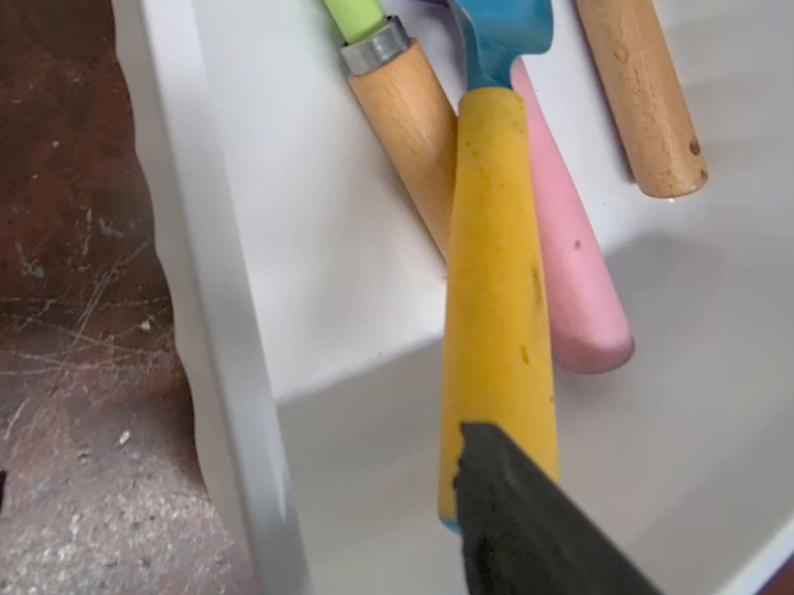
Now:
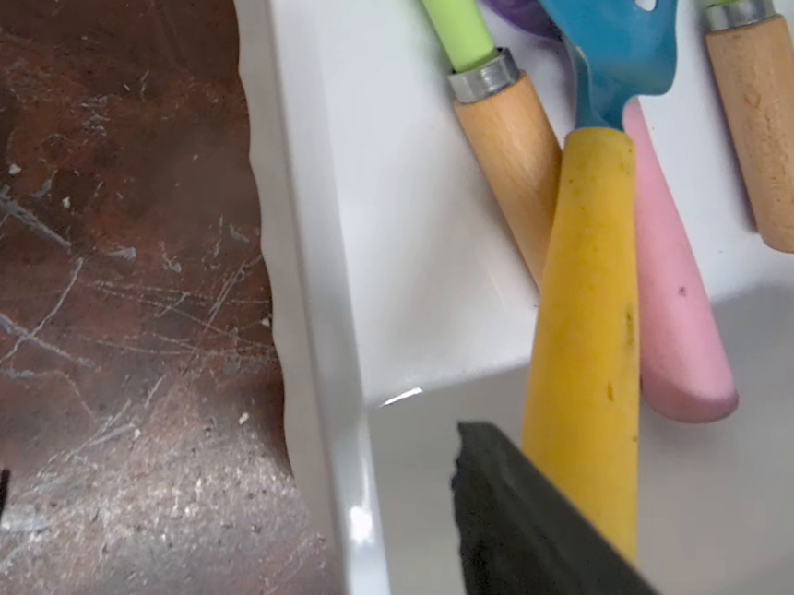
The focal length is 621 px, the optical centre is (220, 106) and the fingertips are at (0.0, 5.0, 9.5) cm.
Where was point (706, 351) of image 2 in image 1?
[603, 301]
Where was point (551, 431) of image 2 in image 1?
[471, 401]
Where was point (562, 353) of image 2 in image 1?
[475, 321]
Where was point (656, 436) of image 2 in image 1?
[566, 392]
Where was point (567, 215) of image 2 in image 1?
[468, 179]
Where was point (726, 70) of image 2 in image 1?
[595, 28]
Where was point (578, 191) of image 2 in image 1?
[476, 153]
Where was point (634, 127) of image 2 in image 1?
[522, 86]
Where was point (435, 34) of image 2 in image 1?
[324, 5]
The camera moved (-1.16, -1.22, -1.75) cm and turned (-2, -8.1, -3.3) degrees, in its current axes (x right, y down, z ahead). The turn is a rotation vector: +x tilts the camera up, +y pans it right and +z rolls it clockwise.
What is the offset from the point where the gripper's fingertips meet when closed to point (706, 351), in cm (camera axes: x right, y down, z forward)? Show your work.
In image 1: (603, 301)
Lens distortion: small, but non-square pixels can throw off triangulation
Depth by eye: about 19.7 cm
Right of the camera: about 15.5 cm
Down from the camera: about 7.3 cm
Offset = (right, down, depth) - fingertips = (15.5, 7.3, 19.7) - (0.0, 5.0, 9.5) = (15.5, 2.3, 10.2) cm
Between the fingers? no
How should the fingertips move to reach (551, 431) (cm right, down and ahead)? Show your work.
In image 1: (471, 401)
Lens distortion: small, but non-square pixels can throw off triangulation
Depth by eye: about 14.9 cm
Right of the camera: about 7.9 cm
Down from the camera: about 7.3 cm
Offset = (right, down, depth) - fingertips = (7.9, 7.3, 14.9) - (0.0, 5.0, 9.5) = (7.9, 2.3, 5.4) cm
Between the fingers? no
